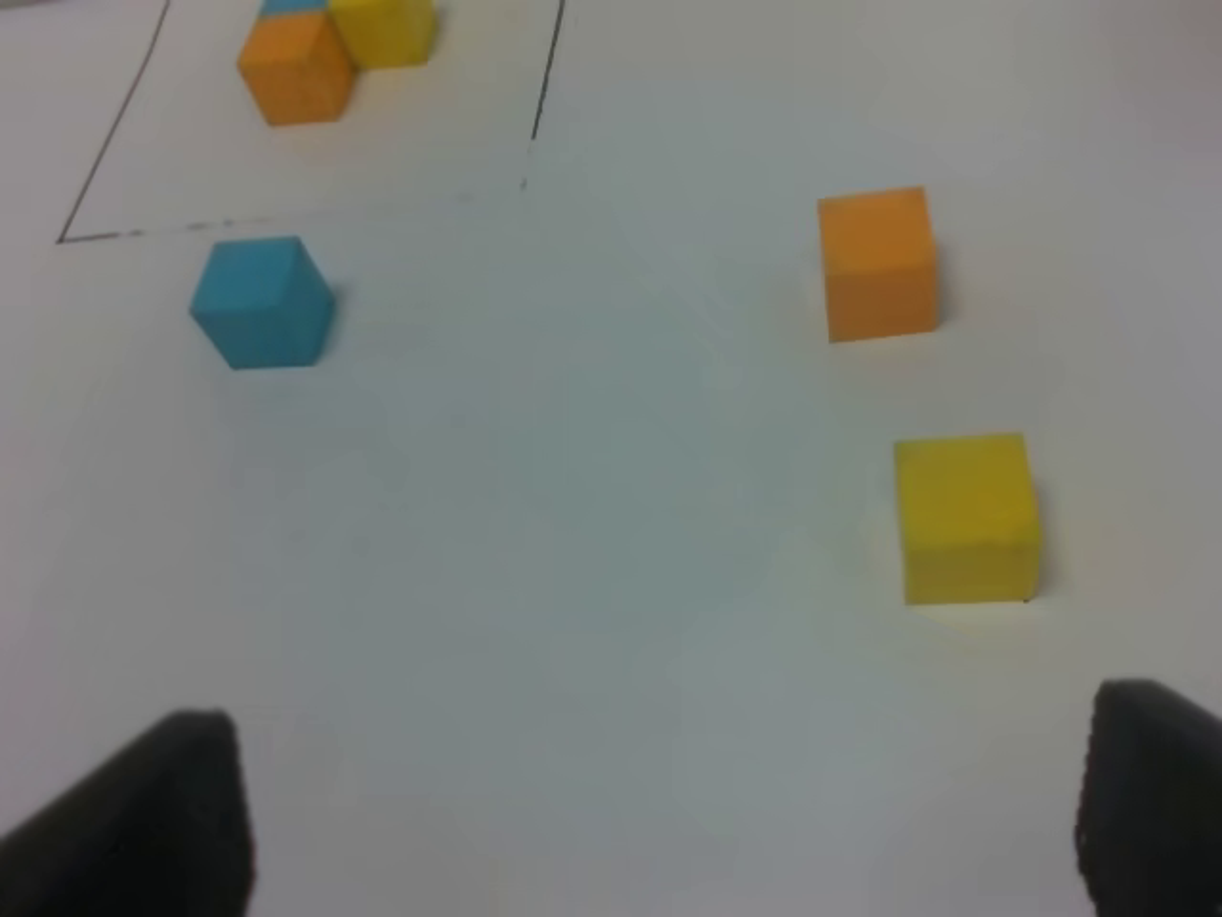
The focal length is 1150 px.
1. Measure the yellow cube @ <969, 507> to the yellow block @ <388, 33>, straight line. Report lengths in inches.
16.6 in
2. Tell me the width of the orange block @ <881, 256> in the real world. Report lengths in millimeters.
39 mm
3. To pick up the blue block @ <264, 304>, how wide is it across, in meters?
0.061 m
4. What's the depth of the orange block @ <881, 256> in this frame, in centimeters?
42.7 cm
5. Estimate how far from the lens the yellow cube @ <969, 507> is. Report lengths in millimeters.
359 mm
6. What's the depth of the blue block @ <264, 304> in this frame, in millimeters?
482 mm
